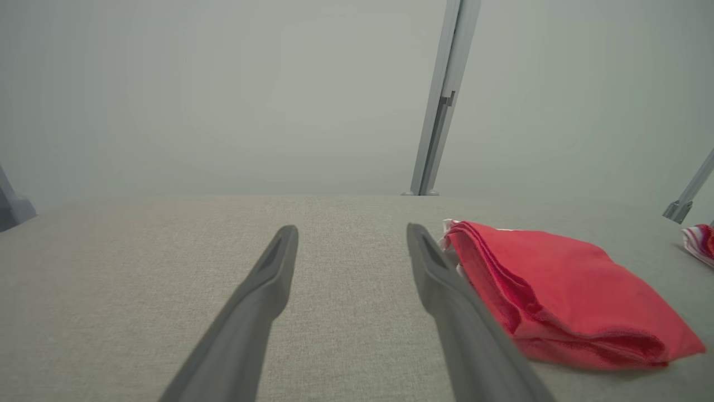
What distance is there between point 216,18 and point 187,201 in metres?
0.348

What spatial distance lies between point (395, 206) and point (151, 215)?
31.7 cm

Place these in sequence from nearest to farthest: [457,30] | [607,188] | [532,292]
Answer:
1. [532,292]
2. [457,30]
3. [607,188]

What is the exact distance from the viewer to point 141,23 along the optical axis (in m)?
0.465

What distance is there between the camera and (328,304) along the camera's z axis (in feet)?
0.739

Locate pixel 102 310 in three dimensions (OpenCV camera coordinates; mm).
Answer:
(-199, 89, 207)

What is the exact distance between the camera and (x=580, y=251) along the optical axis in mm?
237

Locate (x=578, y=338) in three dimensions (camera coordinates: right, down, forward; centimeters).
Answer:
(14.5, 9.3, 17.5)

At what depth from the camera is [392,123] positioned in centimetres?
64.8

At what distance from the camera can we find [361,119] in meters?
0.630

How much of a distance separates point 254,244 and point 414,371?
0.192m

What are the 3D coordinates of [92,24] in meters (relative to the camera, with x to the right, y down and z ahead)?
(-0.459, -0.299, 0.449)

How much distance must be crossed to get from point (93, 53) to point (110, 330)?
1.776 ft

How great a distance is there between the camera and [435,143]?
0.697 meters

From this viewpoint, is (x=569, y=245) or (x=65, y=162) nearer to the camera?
(x=569, y=245)

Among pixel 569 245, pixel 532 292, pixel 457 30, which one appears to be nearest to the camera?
pixel 532 292

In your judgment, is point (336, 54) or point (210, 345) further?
point (336, 54)

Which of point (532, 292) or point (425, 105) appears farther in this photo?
point (425, 105)

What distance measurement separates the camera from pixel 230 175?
2.086 feet

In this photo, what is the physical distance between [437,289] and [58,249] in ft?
1.253

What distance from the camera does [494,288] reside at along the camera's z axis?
0.675ft

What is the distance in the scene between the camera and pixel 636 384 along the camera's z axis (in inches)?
7.26

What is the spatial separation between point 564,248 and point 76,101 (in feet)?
2.636
